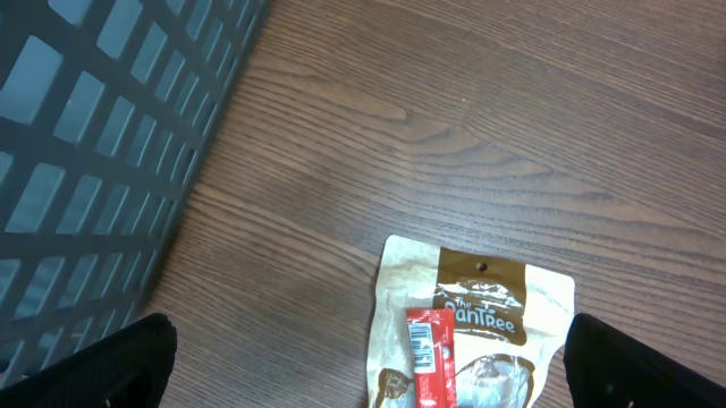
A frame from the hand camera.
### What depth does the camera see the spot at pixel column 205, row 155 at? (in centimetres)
29.2 cm or so.

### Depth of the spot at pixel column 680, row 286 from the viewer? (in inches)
It's about 11.8 in away.

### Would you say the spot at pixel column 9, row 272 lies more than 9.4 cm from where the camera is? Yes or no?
yes

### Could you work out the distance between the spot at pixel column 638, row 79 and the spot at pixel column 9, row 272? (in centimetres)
Straight line: 43.9 cm.

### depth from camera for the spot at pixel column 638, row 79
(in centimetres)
Roughly 32.2 cm.

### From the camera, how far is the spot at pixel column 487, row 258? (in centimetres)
Depth: 29.5 cm.

